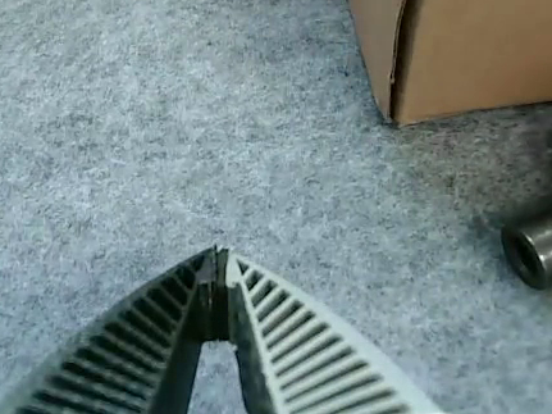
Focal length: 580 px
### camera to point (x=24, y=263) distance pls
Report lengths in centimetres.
16.8

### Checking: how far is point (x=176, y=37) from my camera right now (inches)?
7.6

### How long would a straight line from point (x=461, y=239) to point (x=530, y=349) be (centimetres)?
3.1

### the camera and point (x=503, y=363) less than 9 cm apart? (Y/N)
N

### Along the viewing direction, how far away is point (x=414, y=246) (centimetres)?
15.8

